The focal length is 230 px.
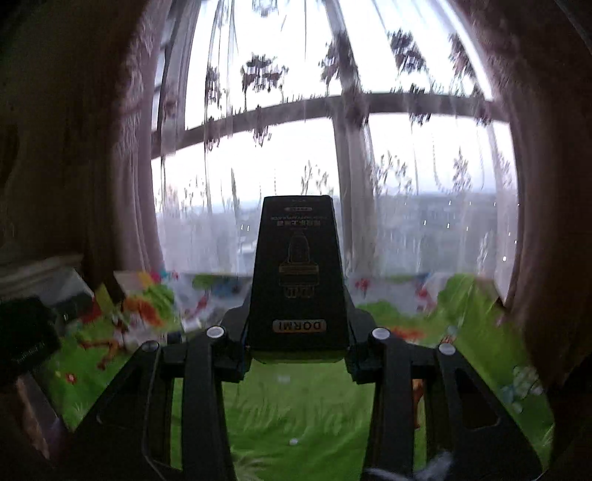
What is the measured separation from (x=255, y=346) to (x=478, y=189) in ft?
2.364

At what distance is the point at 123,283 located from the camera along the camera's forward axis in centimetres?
46.4

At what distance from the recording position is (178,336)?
38.8 centimetres

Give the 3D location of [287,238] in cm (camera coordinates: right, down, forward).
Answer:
(-0.5, 0.3, 10.4)

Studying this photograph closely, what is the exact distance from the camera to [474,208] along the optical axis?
528 millimetres

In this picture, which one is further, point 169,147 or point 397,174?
point 169,147

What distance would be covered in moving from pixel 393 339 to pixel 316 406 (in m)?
0.260

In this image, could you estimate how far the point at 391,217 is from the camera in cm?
60.1

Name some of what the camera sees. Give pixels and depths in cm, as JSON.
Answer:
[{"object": "long black box", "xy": [298, 274], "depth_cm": 9.3}]

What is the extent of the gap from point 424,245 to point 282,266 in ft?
2.025

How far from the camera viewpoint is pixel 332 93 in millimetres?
576

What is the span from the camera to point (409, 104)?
1.707ft

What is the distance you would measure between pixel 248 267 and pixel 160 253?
0.308 metres

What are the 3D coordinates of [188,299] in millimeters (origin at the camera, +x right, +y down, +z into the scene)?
(-329, 203, 600)

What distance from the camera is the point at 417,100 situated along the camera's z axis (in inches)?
20.00

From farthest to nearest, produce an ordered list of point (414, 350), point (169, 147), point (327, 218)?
point (169, 147) → point (327, 218) → point (414, 350)

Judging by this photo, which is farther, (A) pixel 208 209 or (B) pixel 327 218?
(A) pixel 208 209

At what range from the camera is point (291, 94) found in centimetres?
57.3
